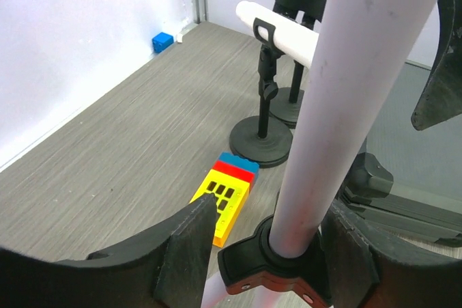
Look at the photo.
Prompt: How much space is there between your fingertips and the black round-based holder @ (261, 136)?
(a) 0.230 meters
(b) 0.372 meters
(c) 0.602 meters
(d) 0.974 meters
Response: (b)

Prompt: How much space is there between your fingertips and the yellow block @ (228, 188)?
(a) 0.289 meters
(b) 0.899 meters
(c) 0.509 meters
Response: (a)

Prompt: How much space is there between your fingertips and the white microphone @ (295, 40)?
(a) 0.220 meters
(b) 0.388 meters
Response: (a)

